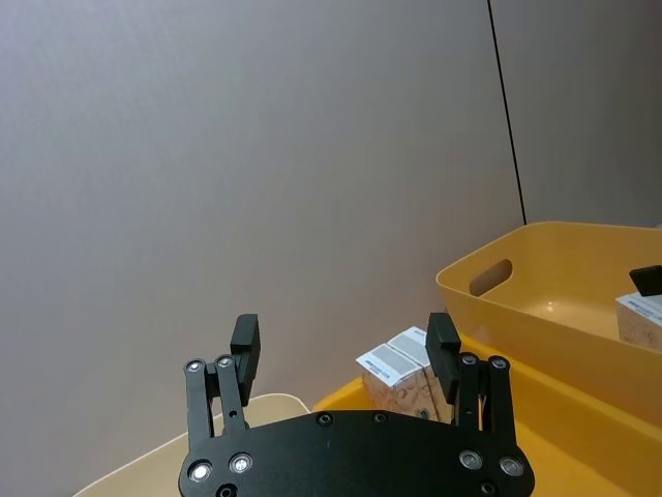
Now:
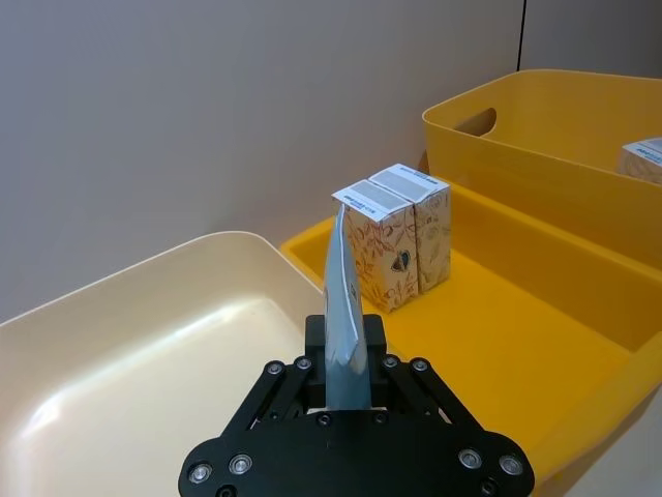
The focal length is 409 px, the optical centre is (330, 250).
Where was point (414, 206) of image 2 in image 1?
[424, 369]
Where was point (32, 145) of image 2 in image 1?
[125, 340]
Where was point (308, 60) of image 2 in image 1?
[331, 250]
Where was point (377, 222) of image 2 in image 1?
[390, 386]
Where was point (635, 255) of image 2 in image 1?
[643, 409]
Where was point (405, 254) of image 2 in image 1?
[424, 411]
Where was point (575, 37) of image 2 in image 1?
[576, 188]
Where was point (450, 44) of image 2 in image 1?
[454, 215]
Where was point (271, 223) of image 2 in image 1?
[310, 382]
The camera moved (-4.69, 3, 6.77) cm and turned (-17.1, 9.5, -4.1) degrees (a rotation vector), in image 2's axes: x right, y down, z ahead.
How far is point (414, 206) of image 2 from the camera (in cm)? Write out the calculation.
Same point in image 1: (424, 369)
Lens distortion: small
Corrected for the turn = (424, 369) rotated by (17.1, -9.5, 4.1) degrees = (348, 246)
Shift in x = 348 − 414 = -66 px
Pixels from centre = 348 − 330 = 18 px
Depth = (focal length × move right − pixels from centre × move ahead) ÷ shift = (409 × (-4.69) − 18 × 6.77) ÷ (-66) = (-1918.21 − 121.86) ÷ (-66) = -2040.07 ÷ (-66) = 30.9 cm
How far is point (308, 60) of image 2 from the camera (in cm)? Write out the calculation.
Same point in image 1: (331, 250)
Lens distortion: small
Corrected for the turn = (331, 250) rotated by (17.1, -9.5, 4.1) degrees = (265, 121)
Shift in y = 121 − 60 = 61 px
Pixels from centre = 121 − 250 = -129 px
Depth = (focal length × move down − pixels from centre × move ahead) ÷ shift = (409 × 3 − (-129) × 6.77) ÷ 61 = (1227 − (-873.33)) ÷ 61 = 2100.33 ÷ 61 = 34.4 cm
